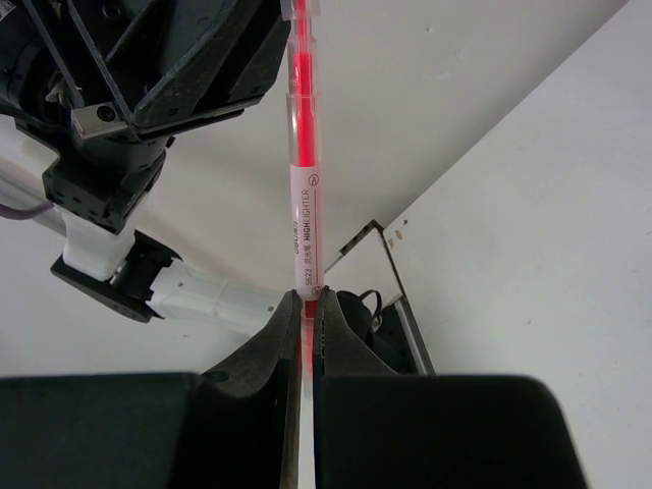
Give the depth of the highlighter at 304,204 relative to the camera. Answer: approx. 12 centimeters
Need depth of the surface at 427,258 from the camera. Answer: approx. 57 centimeters
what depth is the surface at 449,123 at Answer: approx. 65 centimeters
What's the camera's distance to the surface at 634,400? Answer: approx. 29 centimeters
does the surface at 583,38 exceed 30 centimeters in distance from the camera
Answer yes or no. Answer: yes
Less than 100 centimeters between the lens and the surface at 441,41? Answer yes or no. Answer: yes
